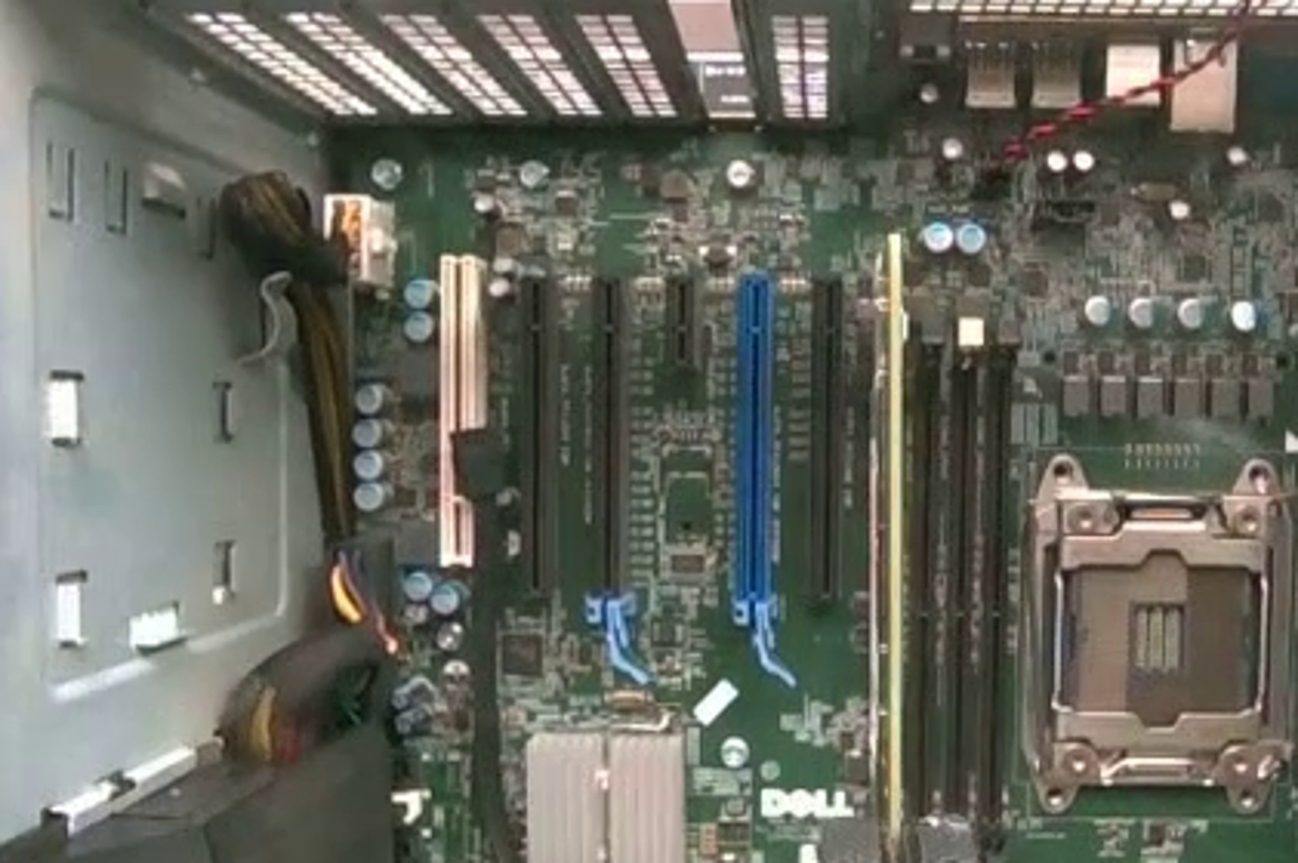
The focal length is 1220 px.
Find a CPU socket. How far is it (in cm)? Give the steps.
Pixel: (1154, 590)
Endpoints: (1157, 494), (1157, 784)
Apparent size = 784 − 494 = 290 px
True size ≈ 8.3 cm
Depth = focal length × true size / apparent size = 1220 × 8.3 / 290 = 34.9 cm
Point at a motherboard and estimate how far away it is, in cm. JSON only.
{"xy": [975, 482], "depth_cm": 34.6}
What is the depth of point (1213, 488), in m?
0.347
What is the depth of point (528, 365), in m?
0.339
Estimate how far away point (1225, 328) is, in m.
0.345
